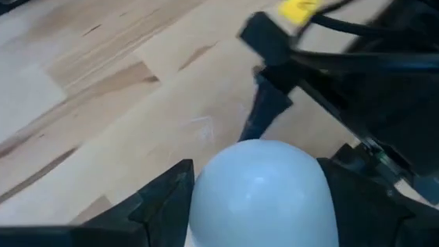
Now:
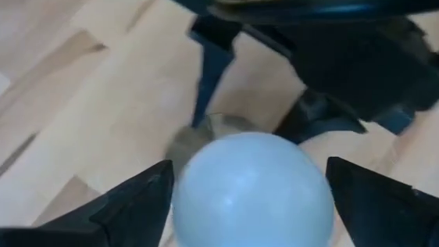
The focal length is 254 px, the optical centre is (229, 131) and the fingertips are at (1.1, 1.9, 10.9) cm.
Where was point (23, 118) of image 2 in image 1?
[67, 130]
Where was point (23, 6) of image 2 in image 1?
[92, 31]
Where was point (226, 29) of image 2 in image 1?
[288, 79]
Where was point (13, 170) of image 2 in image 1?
[44, 180]
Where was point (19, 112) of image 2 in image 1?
[65, 125]
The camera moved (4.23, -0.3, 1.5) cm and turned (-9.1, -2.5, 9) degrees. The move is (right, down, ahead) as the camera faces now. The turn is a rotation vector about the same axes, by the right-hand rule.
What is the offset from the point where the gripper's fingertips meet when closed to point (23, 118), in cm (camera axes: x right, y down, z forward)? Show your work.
Match in image 1: (67, 130)
Lens distortion: small
Without the rotation = (67, 130) rotated by (9.1, 2.5, -9) degrees = (80, 114)
Disparity in x = 80 - 23 = 57 px
Pixels from centre = 80 - 229 = -149 px
Depth = (focal length * move right - pixels from centre * move ahead) / disparity = (254 * 4.23 - (-149) * 1.5) / 57 = (1074.42 - (-223.5)) / 57 = 1297.92 / 57 = 22.8 cm
Right of the camera ~ -18.8 cm
Down from the camera ~ -1.2 cm
From the fingertips = (right, down, depth) - fingertips = (-18.8, -1.2, 22.8) - (1.1, 1.9, 10.9) = (-19.9, -3.1, 11.9) cm
Would the fingertips close on that exact spot? no
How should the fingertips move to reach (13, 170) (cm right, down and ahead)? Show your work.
Match in image 1: (44, 180)
Lens distortion: small
Without the rotation = (44, 180) rotated by (9.1, 2.5, -9) degrees = (71, 164)
Disparity in x = 71 - 13 = 58 px
Pixels from centre = 71 - 229 = -158 px
Depth = (focal length * move right - pixels from centre * move ahead) / disparity = (254 * 4.23 - (-158) * 1.5) / 58 = (1074.42 - (-237)) / 58 = 1311.42 / 58 = 22.6 cm
Right of the camera ~ -19.5 cm
Down from the camera ~ 3.5 cm
From the fingertips = (right, down, depth) - fingertips = (-19.5, 3.5, 22.6) - (1.1, 1.9, 10.9) = (-20.6, 1.6, 11.7) cm
Would the fingertips close on that exact spot? no
